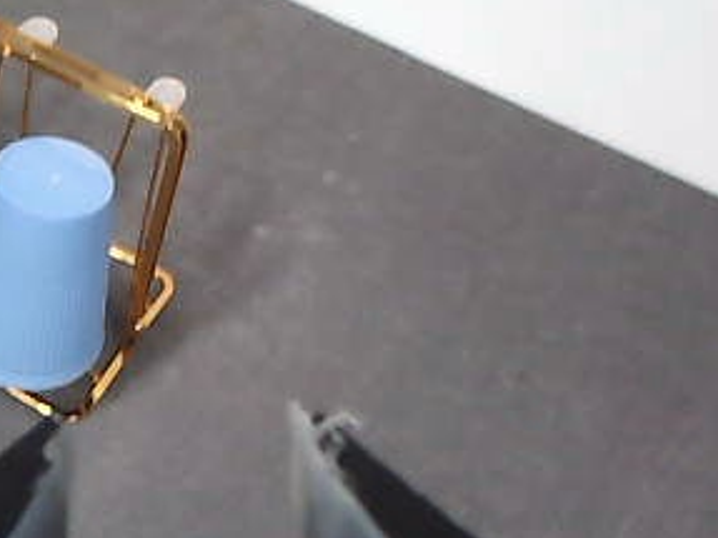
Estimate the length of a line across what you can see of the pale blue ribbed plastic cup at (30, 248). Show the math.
Physical size ≈ 12.1 cm
Edges: (18, 385), (40, 136)
Size in the image = √((40 - 18)² + (385 - 136)²) = 250 px
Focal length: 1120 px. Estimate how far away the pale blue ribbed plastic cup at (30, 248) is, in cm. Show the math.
Distance = focal length × physical size / size in the image = 1120 × 12.1 / 250 = 54.2 cm
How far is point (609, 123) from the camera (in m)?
0.885
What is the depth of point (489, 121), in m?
0.871
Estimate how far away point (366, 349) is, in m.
0.676
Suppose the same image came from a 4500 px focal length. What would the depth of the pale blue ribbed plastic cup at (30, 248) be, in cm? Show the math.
Distance = focal length × physical size / size in the image = 4500 × 12.1 / 250 = 217.8 cm
